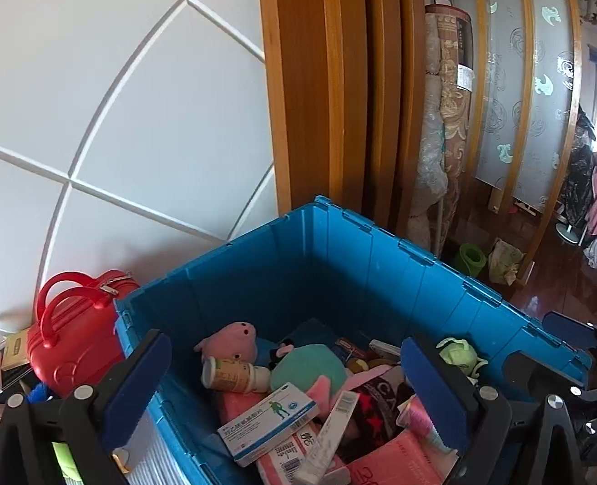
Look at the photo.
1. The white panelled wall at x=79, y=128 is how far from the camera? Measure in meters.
about 0.359 meters
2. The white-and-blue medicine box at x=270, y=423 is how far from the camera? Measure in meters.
about 0.282 meters
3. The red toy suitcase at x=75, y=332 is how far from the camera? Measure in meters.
about 0.357 meters
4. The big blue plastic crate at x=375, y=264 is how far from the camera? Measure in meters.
about 0.461 meters
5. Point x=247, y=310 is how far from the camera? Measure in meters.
about 0.506 meters
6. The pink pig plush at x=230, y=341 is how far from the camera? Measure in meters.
about 0.416 meters
